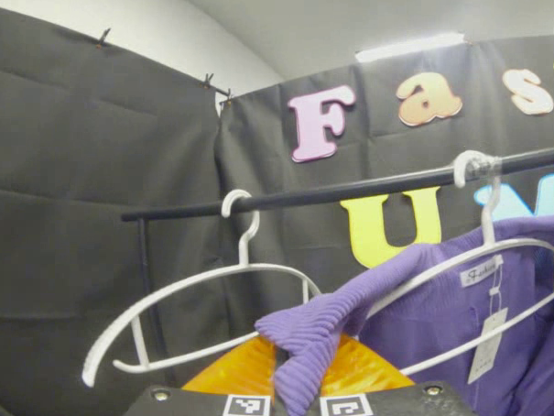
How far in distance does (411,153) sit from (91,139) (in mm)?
1111

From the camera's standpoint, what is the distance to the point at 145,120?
1.04 m

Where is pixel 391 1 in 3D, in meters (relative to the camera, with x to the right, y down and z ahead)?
(0.892, -1.790, 1.600)

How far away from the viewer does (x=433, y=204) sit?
0.82 meters

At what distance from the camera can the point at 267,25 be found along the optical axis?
202.4 centimetres

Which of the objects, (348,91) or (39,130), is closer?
(39,130)

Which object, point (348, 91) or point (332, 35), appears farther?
point (332, 35)

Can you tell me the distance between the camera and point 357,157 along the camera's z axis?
1.00 metres

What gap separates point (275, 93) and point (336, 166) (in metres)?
0.51

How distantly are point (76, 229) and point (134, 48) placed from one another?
3.425 feet

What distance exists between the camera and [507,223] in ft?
0.71

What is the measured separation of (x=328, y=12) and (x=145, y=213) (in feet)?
7.80

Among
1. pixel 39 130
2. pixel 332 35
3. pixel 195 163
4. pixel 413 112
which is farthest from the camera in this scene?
pixel 332 35

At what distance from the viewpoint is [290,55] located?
2416 millimetres

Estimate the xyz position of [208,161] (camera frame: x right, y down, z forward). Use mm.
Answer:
(-307, -227, 1258)

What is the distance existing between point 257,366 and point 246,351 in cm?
1.3

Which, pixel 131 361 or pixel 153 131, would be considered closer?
pixel 131 361

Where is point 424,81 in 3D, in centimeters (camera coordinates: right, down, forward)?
(55.7, -52.6, 90.2)

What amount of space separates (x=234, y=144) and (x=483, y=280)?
121.0 cm

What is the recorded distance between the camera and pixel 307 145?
43.46 inches

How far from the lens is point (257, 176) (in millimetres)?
1192

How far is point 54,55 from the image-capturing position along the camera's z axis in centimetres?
70.2

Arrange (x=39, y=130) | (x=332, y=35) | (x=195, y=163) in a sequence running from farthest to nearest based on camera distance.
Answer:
(x=332, y=35) > (x=195, y=163) > (x=39, y=130)
